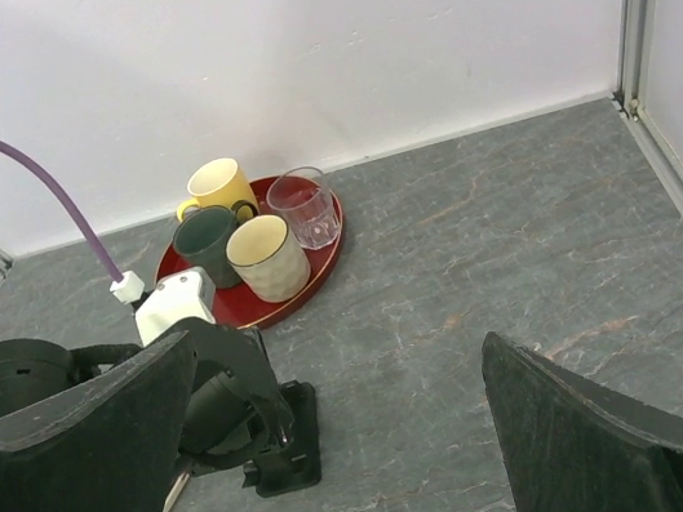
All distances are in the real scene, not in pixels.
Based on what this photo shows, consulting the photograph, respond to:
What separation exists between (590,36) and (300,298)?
1.753 feet

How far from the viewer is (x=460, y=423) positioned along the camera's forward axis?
19.11 inches

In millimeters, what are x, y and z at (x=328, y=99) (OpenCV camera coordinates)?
(-19, -237, 777)

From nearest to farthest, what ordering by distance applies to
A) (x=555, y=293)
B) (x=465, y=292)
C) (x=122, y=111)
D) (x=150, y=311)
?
1. (x=150, y=311)
2. (x=555, y=293)
3. (x=465, y=292)
4. (x=122, y=111)

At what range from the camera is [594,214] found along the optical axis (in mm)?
593

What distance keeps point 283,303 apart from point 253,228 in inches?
4.12

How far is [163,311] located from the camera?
37.2 cm

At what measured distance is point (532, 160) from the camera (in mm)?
687

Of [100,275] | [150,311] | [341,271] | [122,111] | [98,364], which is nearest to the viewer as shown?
[98,364]

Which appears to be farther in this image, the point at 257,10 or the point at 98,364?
the point at 257,10

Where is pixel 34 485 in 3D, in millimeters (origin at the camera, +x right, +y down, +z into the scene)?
(-45, 33, 72)

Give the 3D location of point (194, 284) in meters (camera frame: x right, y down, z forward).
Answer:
(-0.113, 0.022, 0.387)

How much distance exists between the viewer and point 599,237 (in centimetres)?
56.9

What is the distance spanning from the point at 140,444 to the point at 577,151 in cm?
68.8

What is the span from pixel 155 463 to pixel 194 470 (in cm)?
30.0

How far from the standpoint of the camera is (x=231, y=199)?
724 millimetres

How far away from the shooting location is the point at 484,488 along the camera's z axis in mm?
439

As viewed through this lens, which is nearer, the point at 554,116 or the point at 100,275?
the point at 554,116

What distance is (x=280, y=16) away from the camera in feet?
2.264

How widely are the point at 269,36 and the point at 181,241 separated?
1.018 ft

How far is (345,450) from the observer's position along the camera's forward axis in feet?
1.664

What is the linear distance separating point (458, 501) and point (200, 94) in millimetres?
656

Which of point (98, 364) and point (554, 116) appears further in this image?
point (554, 116)
